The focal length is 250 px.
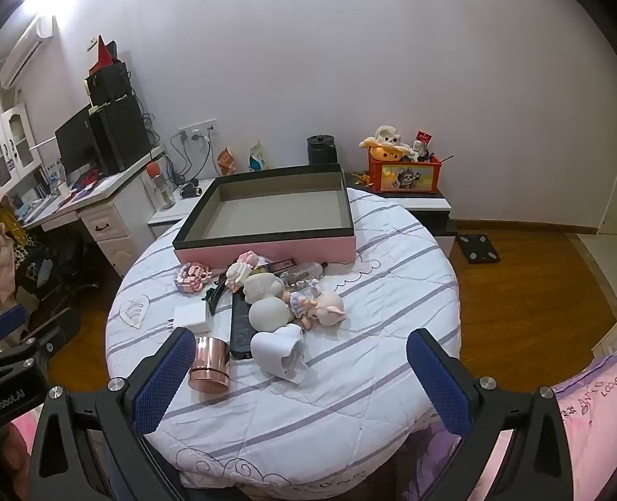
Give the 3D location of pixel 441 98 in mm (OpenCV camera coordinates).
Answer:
(691, -793, 1000)

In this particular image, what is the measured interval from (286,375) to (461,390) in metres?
0.217

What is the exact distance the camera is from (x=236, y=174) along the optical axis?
53.4 cm

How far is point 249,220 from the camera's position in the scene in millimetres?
482

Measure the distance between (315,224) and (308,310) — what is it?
0.648 ft

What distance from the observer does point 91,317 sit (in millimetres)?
1232

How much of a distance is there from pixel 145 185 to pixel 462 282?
1.763 meters

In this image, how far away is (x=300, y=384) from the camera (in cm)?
23.9

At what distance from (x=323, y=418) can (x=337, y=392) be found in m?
0.032

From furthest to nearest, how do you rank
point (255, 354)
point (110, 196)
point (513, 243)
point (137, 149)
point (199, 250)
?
point (513, 243) → point (137, 149) → point (110, 196) → point (199, 250) → point (255, 354)

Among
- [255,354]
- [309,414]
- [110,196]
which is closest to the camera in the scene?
[309,414]

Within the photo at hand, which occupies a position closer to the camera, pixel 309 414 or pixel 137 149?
pixel 309 414

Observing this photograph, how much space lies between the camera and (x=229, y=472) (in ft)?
0.554

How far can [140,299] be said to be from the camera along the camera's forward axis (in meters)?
0.350

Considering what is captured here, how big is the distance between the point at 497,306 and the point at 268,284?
4.280ft

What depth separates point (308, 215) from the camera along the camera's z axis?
0.471 m

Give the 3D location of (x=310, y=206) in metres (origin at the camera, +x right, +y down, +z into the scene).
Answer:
(0.005, -0.087, 0.496)

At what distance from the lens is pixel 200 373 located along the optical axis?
0.221m

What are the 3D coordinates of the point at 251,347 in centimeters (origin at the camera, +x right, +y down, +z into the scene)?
(-6.0, 10.2, 24.7)

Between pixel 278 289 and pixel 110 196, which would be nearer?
pixel 278 289

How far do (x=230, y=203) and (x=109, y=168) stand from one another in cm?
99.4

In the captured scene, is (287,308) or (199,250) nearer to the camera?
(287,308)

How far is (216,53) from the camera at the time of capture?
36.00 inches
